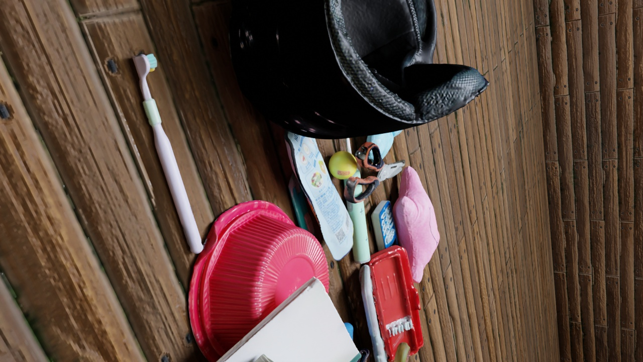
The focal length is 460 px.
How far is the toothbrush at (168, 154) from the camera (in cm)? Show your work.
Edges: (142, 54), (192, 253)
Real span across the view ≈ 18.8 cm
Apparent span = √((192 - 142)² + (253 - 54)²) = 205 px
Distance from the camera = focal length × real span / apparent span = 460 × 18.8 / 205 = 42.2 cm
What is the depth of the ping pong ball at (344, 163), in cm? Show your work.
Edges: (328, 165), (357, 165)
Real span across the view ≈ 4.1 cm
Apparent span = 357 - 328 = 29 px
Distance from the camera = focal length × real span / apparent span = 460 × 4.1 / 29 = 65.0 cm
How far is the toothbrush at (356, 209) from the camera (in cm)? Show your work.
Edges: (346, 139), (362, 263)
Real span across the view ≈ 18.8 cm
Apparent span = √((362 - 346)² + (263 - 139)²) = 125 px
Distance from the camera = focal length × real span / apparent span = 460 × 18.8 / 125 = 69.2 cm
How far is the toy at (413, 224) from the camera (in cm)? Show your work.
Edges: (401, 176), (422, 277)
Real span across the view ≈ 18.7 cm
Apparent span = √((422 - 401)² + (277 - 176)²) = 103 px
Distance from the camera = focal length × real span / apparent span = 460 × 18.7 / 103 = 83.5 cm
